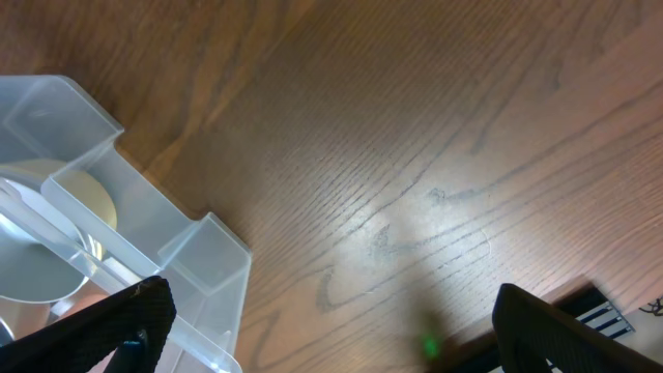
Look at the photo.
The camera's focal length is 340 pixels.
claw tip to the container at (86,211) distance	19.5 cm
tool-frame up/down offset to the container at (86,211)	3.3 cm down
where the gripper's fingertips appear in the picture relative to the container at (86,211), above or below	below
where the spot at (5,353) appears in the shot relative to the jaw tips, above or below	below
